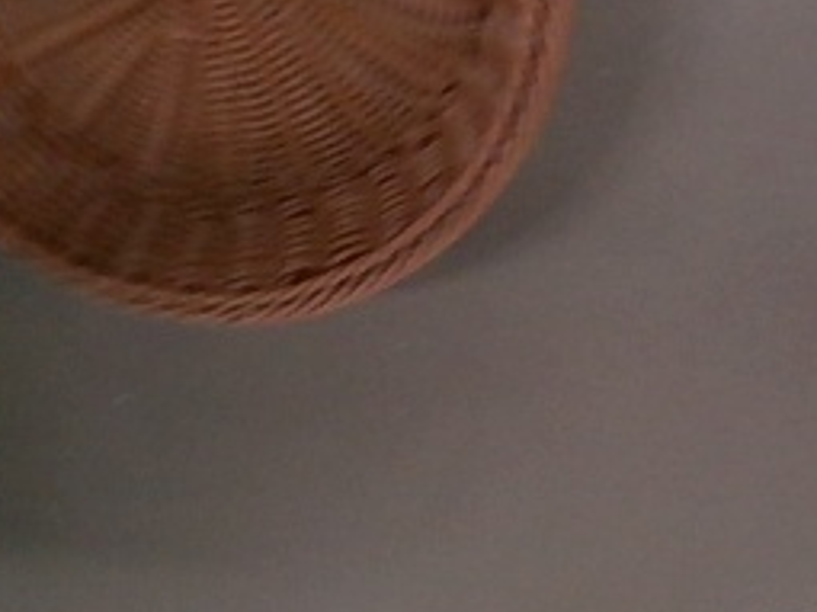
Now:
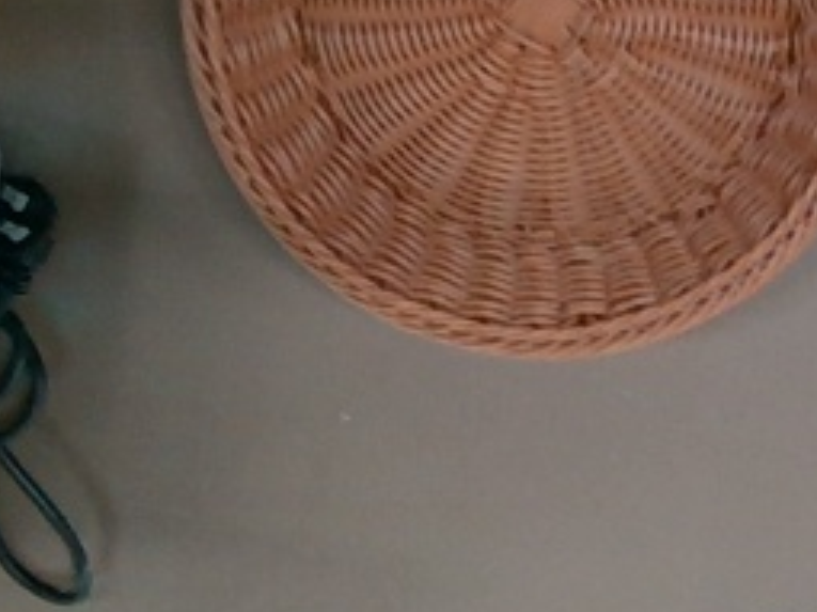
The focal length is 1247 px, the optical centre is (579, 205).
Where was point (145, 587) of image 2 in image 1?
out of view
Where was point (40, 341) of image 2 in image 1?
out of view
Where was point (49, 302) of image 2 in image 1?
out of view
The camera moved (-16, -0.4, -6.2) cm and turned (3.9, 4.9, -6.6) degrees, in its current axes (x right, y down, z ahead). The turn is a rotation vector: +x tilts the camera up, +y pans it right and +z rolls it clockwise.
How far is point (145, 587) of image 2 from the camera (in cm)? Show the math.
Same point in image 1: out of view, so can't triangulate
Depth by eye ~ 65.1 cm
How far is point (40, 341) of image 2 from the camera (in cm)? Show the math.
Same point in image 1: out of view, so can't triangulate
Depth by eye ~ 61.4 cm
